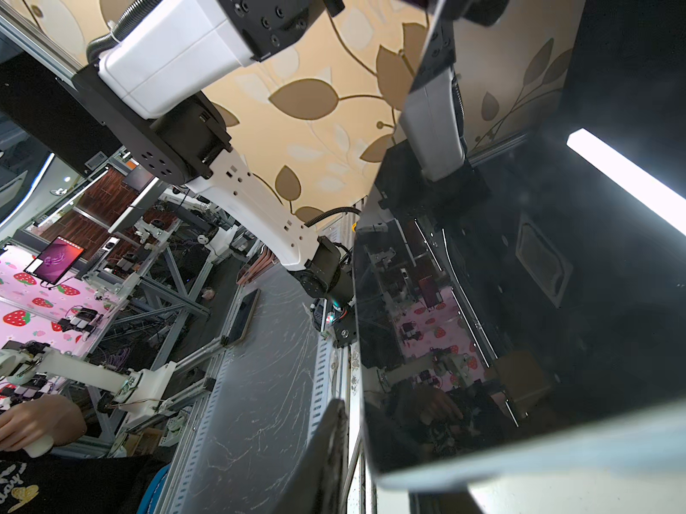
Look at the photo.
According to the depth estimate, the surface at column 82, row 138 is 76 centimeters from the camera.
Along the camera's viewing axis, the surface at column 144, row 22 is 23 centimeters out.
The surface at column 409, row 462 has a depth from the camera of 32 centimeters.
